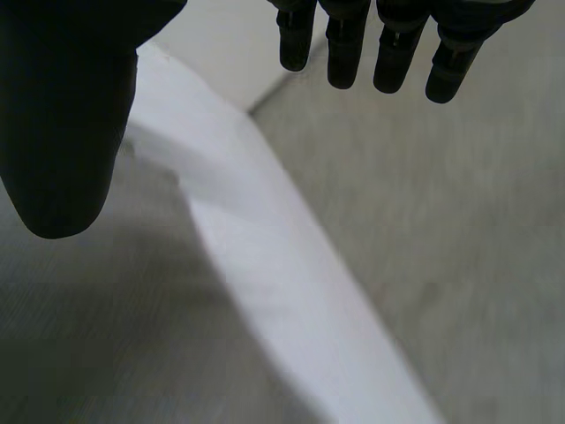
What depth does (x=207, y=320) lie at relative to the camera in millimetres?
279

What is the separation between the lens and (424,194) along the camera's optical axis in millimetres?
638

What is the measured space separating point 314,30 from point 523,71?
435 mm

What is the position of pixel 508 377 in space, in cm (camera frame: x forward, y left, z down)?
(51.4, -34.2, 25.2)

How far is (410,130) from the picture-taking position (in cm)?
67.6

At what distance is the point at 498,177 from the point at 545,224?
0.101 meters

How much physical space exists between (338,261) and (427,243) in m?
0.166

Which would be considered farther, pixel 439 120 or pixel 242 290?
pixel 439 120

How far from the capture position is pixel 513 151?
0.575 meters

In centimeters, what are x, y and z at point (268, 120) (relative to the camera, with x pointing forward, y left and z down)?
(87.6, 2.7, -22.3)

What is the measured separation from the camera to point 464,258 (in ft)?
1.901

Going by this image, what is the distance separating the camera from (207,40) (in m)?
0.707

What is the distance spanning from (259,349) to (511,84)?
61.7 centimetres

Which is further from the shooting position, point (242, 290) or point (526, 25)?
point (526, 25)

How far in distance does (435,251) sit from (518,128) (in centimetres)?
24.7

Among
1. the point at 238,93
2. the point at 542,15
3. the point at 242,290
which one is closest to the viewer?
the point at 242,290

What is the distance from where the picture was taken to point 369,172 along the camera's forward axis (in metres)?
0.704

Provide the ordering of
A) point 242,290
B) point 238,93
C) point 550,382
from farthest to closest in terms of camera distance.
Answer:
point 238,93 → point 550,382 → point 242,290

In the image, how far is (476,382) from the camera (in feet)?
1.750

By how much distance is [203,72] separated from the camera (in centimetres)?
75.5

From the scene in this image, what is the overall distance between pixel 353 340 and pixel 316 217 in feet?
1.029

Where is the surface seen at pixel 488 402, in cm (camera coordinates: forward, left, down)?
(52.0, -31.6, 29.2)

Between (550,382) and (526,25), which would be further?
(526,25)
